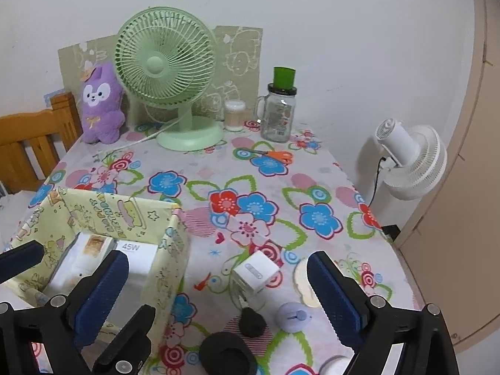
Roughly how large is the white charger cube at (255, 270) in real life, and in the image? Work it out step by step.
True size ≈ 5.1 cm
Edges: (240, 287), (268, 257)
Apparent size = √((268 - 240)² + (287 - 257)²) = 41 px
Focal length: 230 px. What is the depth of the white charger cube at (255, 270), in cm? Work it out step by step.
Depth = focal length · true size / apparent size = 230 · 5.1 / 41 = 28.6 cm
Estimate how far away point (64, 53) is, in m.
0.473
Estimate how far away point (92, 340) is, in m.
0.066
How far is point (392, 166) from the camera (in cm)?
60.1
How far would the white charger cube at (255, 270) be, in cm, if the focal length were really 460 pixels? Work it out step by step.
Depth = focal length · true size / apparent size = 460 · 5.1 / 41 = 57.2 cm
